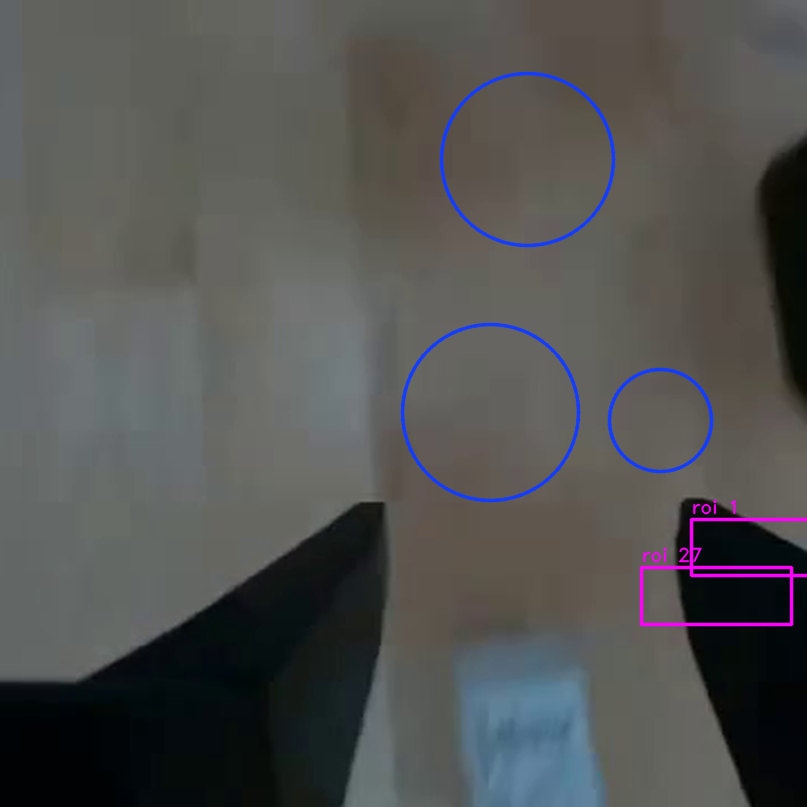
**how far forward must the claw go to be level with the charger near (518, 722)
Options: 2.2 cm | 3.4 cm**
2.2 cm

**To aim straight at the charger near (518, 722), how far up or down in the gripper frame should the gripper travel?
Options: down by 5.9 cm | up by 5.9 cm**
down by 5.9 cm

